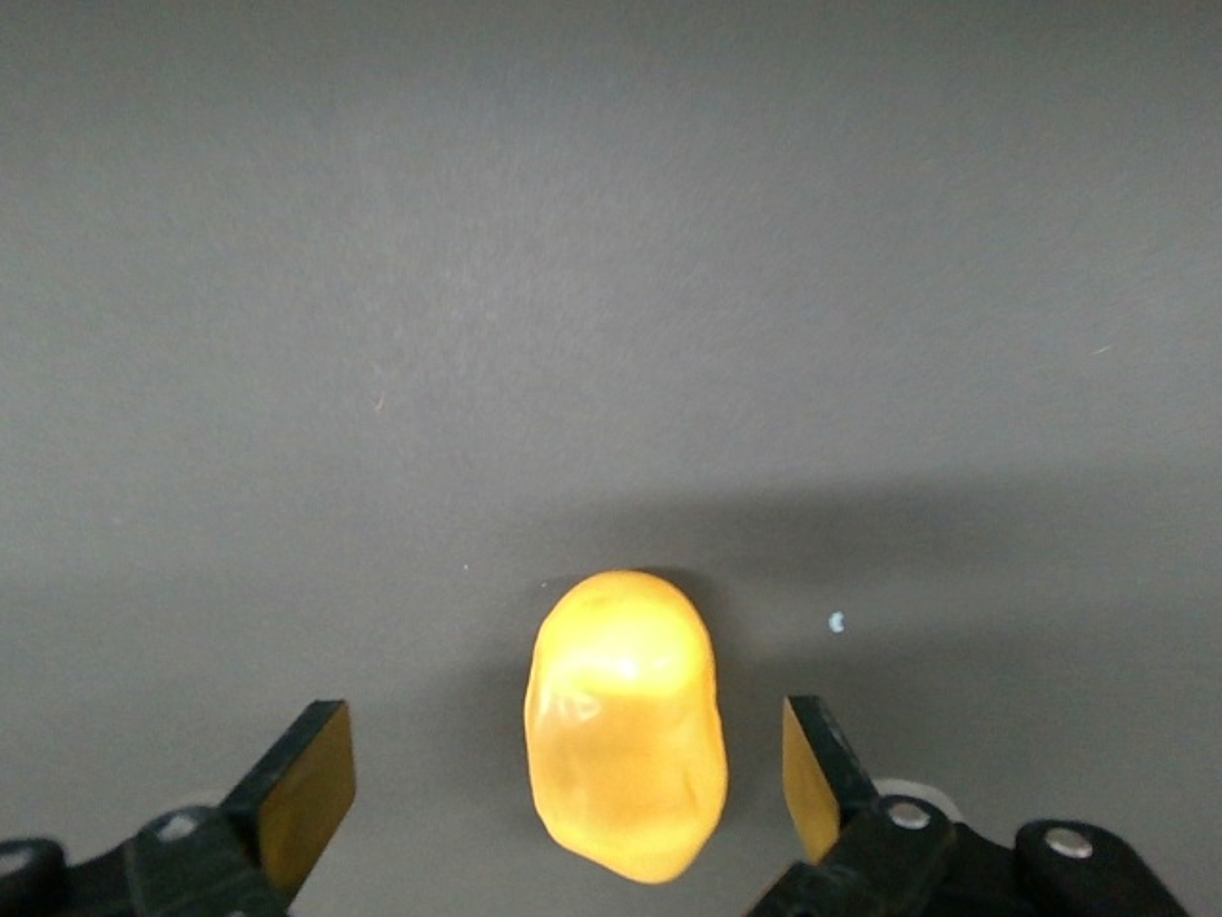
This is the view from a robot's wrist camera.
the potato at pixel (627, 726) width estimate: 5.6 cm
